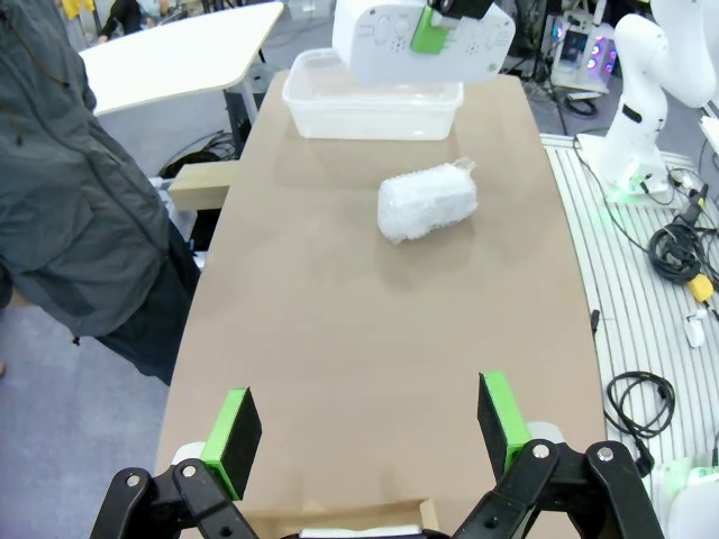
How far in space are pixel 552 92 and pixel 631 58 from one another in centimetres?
193.2

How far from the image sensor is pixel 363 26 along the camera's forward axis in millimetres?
238

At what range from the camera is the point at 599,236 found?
30.92 inches

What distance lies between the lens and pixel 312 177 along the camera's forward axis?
0.709 meters

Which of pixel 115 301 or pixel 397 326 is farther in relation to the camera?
pixel 115 301

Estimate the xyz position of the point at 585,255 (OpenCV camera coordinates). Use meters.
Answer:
(0.464, -0.043, 0.762)

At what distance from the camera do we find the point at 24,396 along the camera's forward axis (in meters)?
1.389

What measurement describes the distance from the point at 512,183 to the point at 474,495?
0.516 m

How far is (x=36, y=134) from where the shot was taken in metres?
0.425

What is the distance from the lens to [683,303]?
26.93 inches

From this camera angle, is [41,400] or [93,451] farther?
[41,400]

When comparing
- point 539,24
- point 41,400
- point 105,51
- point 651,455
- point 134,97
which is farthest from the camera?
point 539,24

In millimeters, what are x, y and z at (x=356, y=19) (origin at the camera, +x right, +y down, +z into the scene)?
(-4, -170, 234)

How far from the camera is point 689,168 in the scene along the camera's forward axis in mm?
889

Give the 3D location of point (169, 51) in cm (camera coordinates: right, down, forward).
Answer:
(-62.9, -73.3, 108.4)

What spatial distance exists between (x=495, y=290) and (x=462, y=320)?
73 mm

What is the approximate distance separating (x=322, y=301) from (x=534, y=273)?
32.1 centimetres

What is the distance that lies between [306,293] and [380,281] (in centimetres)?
10.9

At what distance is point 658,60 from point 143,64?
1.395 metres

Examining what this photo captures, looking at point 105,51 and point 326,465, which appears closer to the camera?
point 326,465

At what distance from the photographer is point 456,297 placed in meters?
0.573

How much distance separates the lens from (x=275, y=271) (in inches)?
24.00

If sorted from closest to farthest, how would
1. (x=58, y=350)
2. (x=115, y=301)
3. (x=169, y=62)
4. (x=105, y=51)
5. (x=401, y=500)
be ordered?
1. (x=401, y=500)
2. (x=115, y=301)
3. (x=169, y=62)
4. (x=105, y=51)
5. (x=58, y=350)
